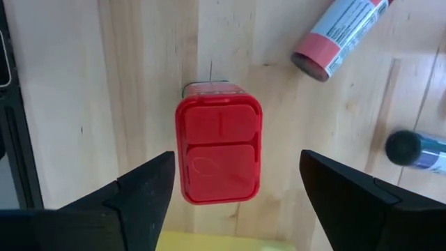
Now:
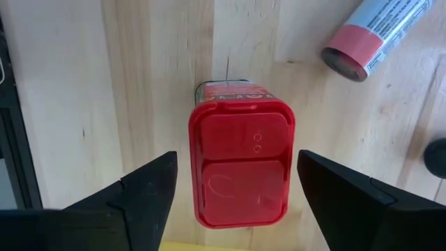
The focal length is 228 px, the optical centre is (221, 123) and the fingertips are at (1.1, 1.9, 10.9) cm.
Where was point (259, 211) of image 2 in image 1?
[235, 188]
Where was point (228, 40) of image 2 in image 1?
[211, 46]
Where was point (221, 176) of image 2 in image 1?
[202, 158]
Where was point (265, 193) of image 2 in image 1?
[239, 172]
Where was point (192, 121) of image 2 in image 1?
[178, 113]
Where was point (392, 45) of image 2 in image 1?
[348, 50]
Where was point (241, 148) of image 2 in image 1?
[218, 134]
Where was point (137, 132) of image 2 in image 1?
[131, 129]
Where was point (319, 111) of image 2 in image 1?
[293, 108]
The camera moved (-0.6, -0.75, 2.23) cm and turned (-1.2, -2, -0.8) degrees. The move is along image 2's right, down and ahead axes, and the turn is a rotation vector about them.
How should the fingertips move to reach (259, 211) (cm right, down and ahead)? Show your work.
Match in image 1: (235, 188)
Lens distortion: small
Without the rotation = (235, 188) rotated by (1.2, 2, 0.8) degrees = (242, 183)
Shift in y = 183 - 211 = -28 px
Pixels from centre = 183 - 123 = 60 px
Depth = (focal length * move down - pixels from centre * move ahead) / shift = (228 * (-0.75) - 60 * 2.23) / (-28) = (-171 - 133.8) / (-28) = -304.8 / (-28) = 10.9 cm
Right of the camera = (x - centre x) * depth / focal length = (259 - 221) * 10.9 / 228 = 1.8 cm
Down from the camera = (y - centre y) * depth / focal length = (211 - 123) * 10.9 / 228 = 4.2 cm
From the fingertips = (right, down, depth) - fingertips = (1.8, 4.2, 10.9) - (1.1, 1.9, 10.9) = (0.7, 2.3, 0.0) cm
Would closing now pinch that exact spot? no
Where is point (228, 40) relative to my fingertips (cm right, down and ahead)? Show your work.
Match in image 1: (211, 46)
Lens distortion: small
Without the rotation = (211, 46) rotated by (1.2, 2, 0.8) degrees = (220, 41)
Shift in x = 220 - 228 = -8 px, too small to triangulate
Depth: about 16.2 cm
Right of the camera = (x - centre x) * depth / focal length = (228 - 221) * 16.2 / 228 = 0.5 cm
Down from the camera = (y - centre y) * depth / focal length = (40 - 123) * 16.2 / 228 = -5.9 cm
From the fingertips = (right, down, depth) - fingertips = (0.5, -5.9, 16.2) - (1.1, 1.9, 10.9) = (-0.6, -7.8, 5.3) cm
Would closing now pinch that exact spot? no
